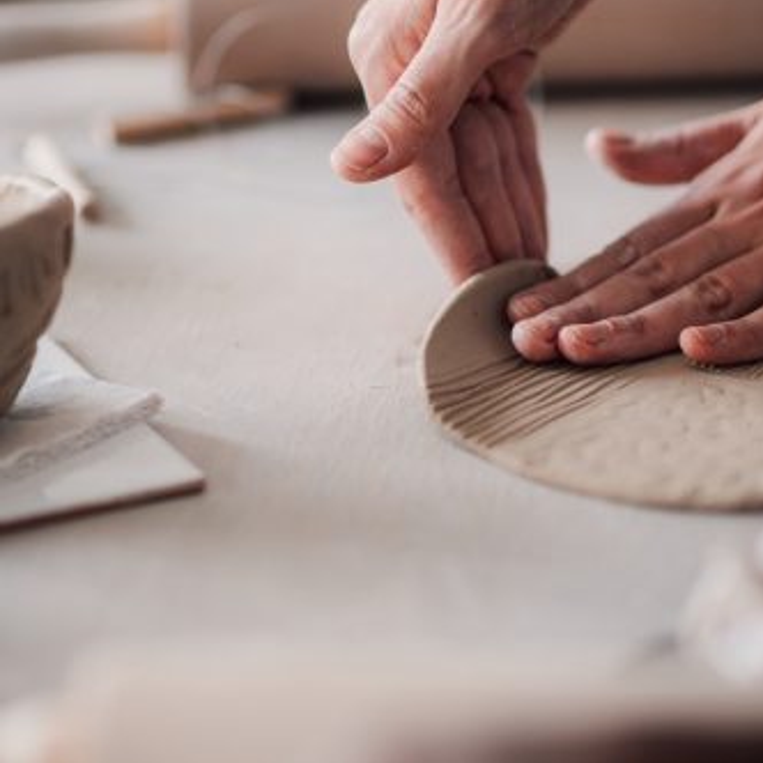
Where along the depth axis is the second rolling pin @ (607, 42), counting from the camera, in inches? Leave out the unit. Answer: 42.7
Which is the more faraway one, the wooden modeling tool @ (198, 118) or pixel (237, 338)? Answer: wooden modeling tool @ (198, 118)
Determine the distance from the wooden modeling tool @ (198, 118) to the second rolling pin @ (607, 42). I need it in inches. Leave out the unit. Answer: 6.1
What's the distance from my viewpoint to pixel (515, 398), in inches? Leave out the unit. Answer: 33.2
